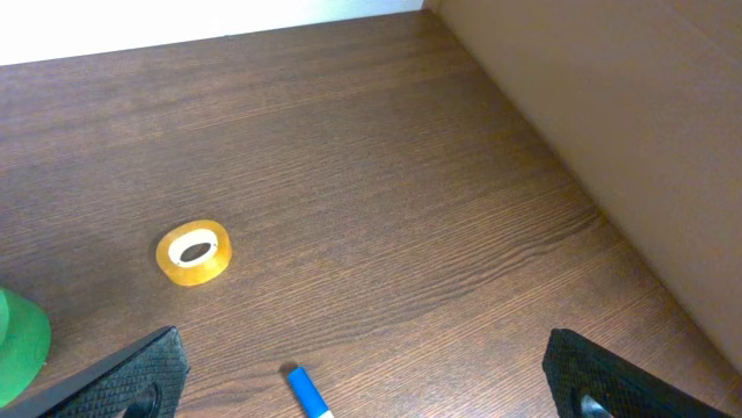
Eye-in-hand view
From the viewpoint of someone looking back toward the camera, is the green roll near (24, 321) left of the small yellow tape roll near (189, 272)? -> no
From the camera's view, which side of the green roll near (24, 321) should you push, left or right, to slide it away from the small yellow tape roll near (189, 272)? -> right
